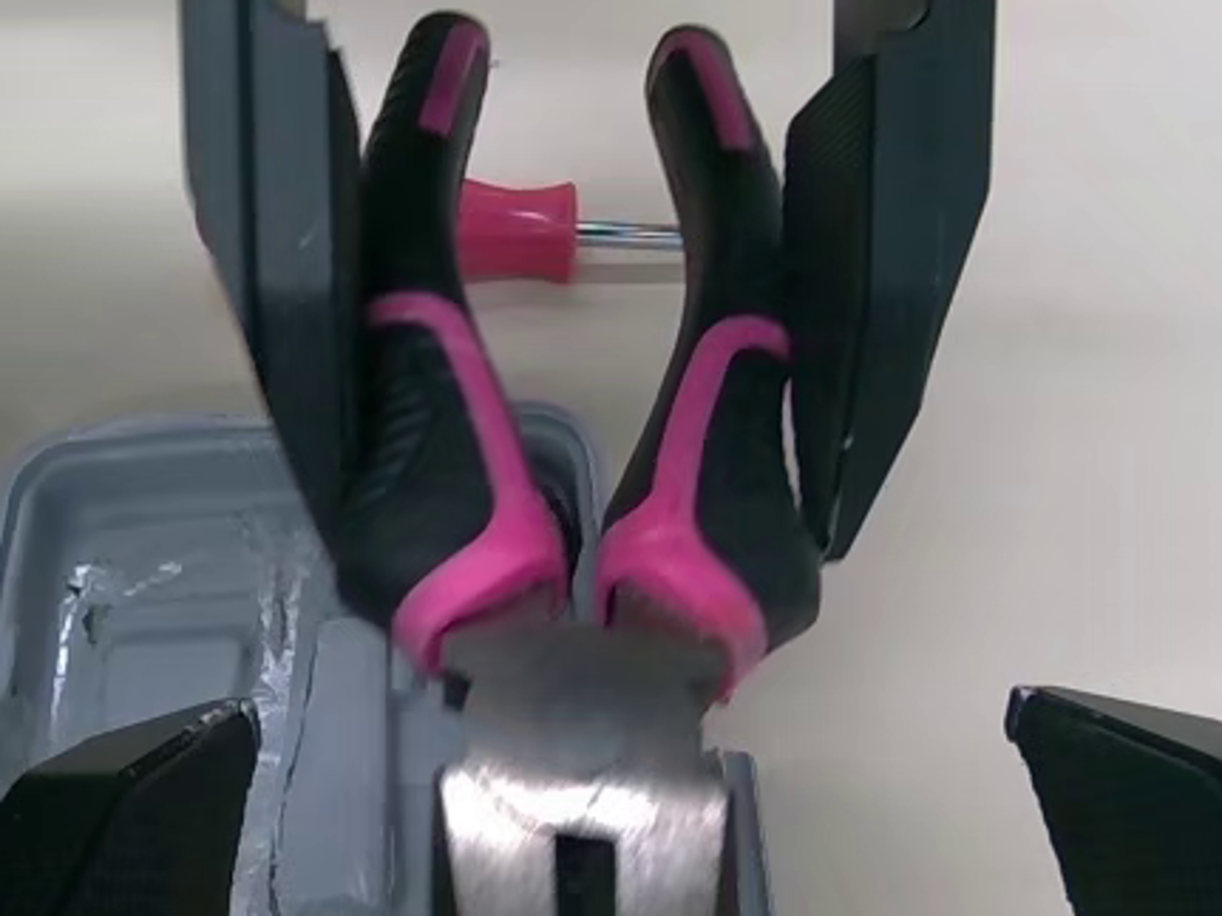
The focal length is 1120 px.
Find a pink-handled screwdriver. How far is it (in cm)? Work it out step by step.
Position in the image: (517, 231)
Endpoints: (569, 282), (572, 183)
Apparent span = √((572 − 569)² + (282 − 183)²) = 99 px
Actual span ≈ 2.2 cm
Distance = focal length × actual span / apparent span = 1120 × 2.2 / 99 = 24.9 cm
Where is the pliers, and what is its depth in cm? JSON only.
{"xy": [582, 874], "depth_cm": 8.9}
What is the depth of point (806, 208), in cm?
12.2
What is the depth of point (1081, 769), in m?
0.089
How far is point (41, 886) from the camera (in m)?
0.065
